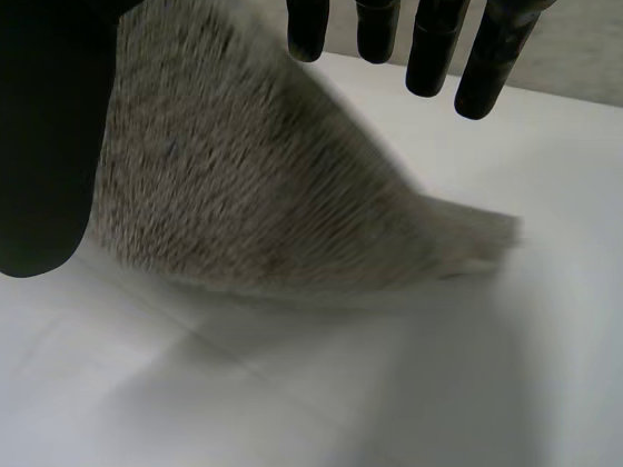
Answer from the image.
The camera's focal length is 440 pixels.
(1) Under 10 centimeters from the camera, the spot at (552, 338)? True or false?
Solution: false
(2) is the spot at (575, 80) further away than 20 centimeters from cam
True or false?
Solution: true
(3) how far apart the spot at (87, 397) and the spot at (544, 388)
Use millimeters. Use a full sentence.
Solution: Measured in 3D, the distance from the spot at (87, 397) to the spot at (544, 388) is 159 millimeters.
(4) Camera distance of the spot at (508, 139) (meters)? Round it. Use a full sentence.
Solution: The estimated depth of the spot at (508, 139) from the camera is 0.37 meters.
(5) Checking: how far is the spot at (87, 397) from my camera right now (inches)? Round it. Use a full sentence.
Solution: Relative to the camera, the spot at (87, 397) sits at a depth of 6 inches.
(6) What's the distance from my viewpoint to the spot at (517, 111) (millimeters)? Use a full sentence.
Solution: From the viewpoint of this photo, the spot at (517, 111) is 450 millimeters away.
